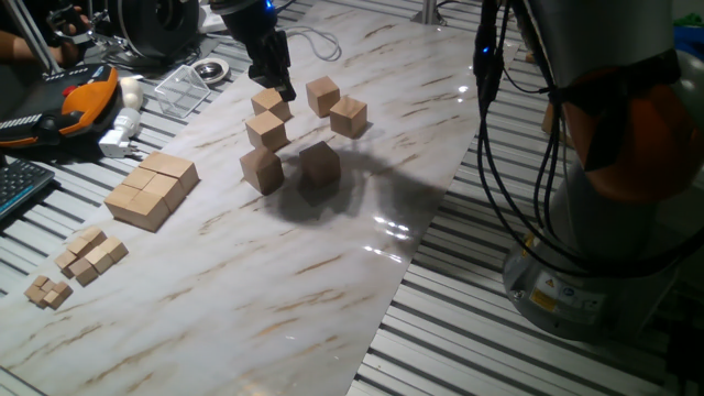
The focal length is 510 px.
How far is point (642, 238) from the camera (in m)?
0.653
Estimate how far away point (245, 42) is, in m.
0.744
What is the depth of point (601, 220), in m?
0.660
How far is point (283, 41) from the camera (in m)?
0.825
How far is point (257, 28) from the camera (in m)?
0.731
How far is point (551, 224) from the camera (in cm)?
69.7
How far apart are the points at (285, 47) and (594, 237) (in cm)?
54.4
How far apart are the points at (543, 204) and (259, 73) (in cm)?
45.5
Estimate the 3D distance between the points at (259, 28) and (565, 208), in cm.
49.9
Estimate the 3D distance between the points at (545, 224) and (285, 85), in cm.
45.1
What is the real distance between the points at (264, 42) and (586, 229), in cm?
53.0
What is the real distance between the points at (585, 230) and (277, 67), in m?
0.504
